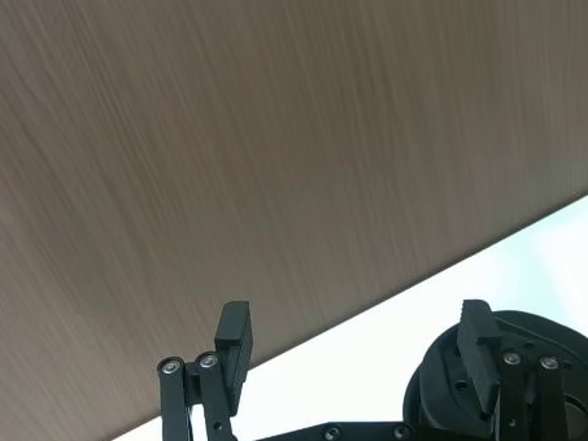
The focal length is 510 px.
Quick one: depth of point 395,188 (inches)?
16.3

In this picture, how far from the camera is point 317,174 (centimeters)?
38.6

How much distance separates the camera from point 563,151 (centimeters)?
46.5

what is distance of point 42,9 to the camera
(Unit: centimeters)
29.7

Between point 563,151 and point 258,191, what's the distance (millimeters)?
300

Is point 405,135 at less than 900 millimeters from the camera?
Yes

